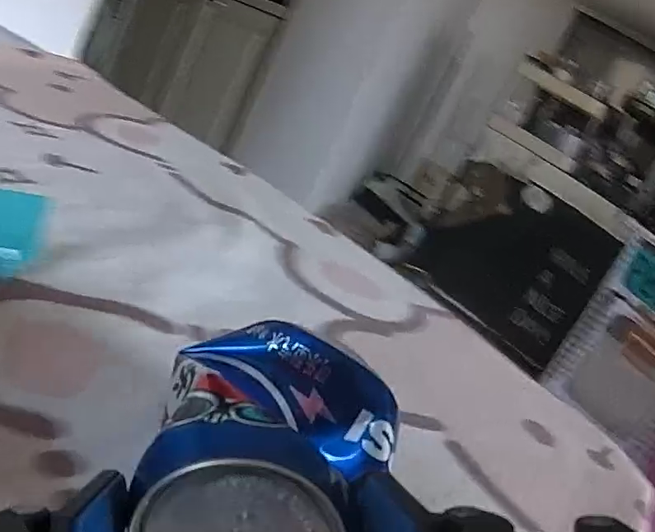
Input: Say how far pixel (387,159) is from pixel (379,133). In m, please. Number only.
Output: 0.157
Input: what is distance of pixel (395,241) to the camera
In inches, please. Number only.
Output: 89.5
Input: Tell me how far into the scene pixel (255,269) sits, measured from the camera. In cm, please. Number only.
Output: 37.2
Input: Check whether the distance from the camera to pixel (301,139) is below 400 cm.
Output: yes
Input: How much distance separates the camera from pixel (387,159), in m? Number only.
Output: 2.468
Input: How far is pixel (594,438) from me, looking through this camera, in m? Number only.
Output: 0.390
